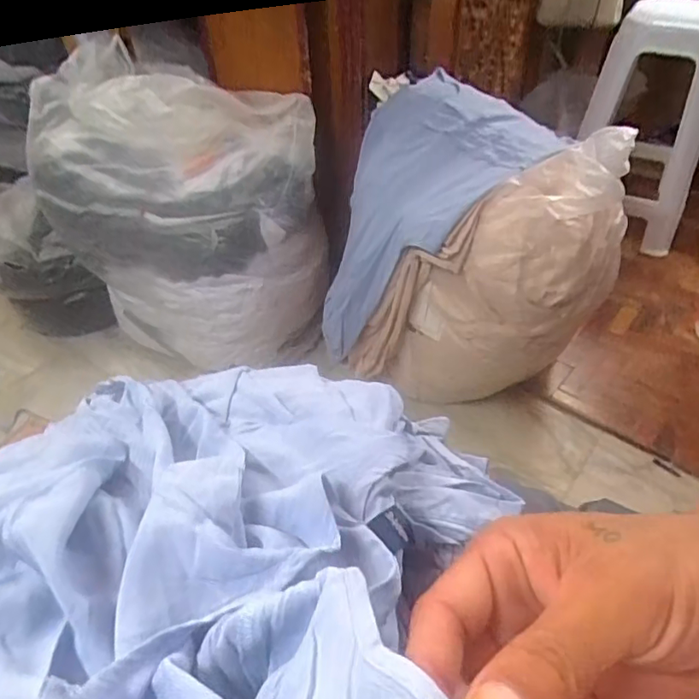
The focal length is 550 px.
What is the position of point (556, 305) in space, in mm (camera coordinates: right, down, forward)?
(377, -80, 996)

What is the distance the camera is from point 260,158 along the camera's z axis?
1.027 meters

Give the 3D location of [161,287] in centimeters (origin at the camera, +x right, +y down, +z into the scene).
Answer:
(-39.7, -13.1, 115.4)

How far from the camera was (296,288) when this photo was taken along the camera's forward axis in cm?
122.7

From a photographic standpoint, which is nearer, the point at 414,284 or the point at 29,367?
the point at 414,284

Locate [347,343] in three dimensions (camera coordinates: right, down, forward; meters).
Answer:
(-0.004, -0.013, 1.138)

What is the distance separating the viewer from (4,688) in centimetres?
24.2

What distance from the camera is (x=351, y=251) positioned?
3.609 ft

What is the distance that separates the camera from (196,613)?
256 mm

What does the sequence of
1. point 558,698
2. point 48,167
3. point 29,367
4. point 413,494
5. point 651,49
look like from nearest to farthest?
point 558,698 < point 413,494 < point 48,167 < point 29,367 < point 651,49

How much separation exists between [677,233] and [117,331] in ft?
5.754

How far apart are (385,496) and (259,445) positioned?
0.295ft

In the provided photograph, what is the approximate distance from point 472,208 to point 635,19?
119.8 cm

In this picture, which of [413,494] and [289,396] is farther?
[289,396]

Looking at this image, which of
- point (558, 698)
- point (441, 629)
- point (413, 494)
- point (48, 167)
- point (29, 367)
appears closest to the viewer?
point (558, 698)

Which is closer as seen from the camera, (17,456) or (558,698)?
(558,698)

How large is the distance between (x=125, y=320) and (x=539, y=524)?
1.281 metres

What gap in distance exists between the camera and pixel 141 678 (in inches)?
8.98

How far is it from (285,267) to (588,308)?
60.9 cm

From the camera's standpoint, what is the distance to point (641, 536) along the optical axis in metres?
0.188

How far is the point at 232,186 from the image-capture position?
3.314ft

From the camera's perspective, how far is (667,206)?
1789 millimetres

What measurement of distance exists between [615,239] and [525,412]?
1.456 feet
